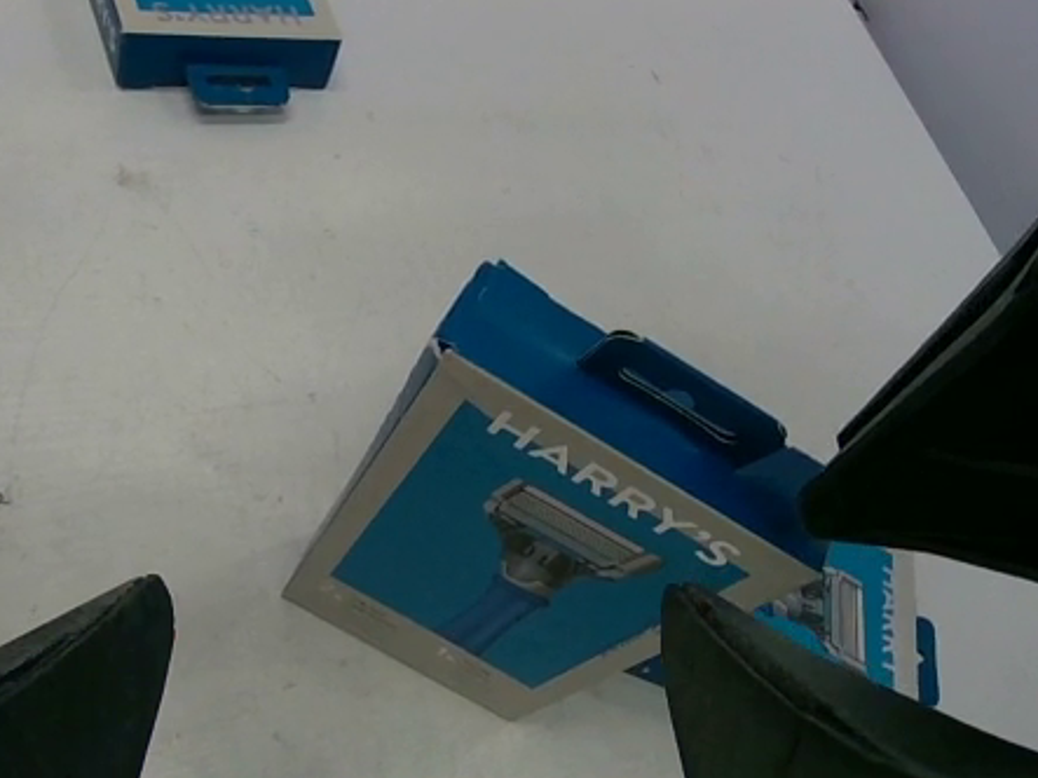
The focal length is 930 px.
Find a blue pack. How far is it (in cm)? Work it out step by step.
Position in the image: (207, 5)
Opposite edges: (94, 14), (329, 14)
Size in pixels = 329 - 94 = 235 px
Actual size ≈ 11.5 cm
Distance = focal length · actual size / size in pixels = 930 · 11.5 / 235 = 45.5 cm
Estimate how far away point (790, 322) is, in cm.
56.5
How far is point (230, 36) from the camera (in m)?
0.45
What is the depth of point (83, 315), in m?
0.40
